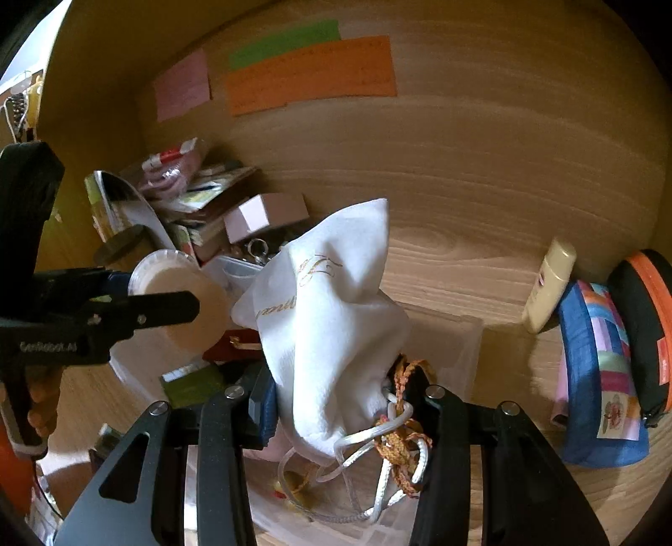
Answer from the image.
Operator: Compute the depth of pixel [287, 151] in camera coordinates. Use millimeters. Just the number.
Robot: 270
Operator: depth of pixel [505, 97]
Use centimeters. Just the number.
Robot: 14.1
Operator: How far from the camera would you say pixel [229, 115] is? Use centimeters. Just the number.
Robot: 26.5
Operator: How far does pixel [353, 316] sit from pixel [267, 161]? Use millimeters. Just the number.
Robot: 274
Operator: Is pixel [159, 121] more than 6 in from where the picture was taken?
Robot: Yes
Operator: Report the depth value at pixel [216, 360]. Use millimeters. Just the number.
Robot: 196
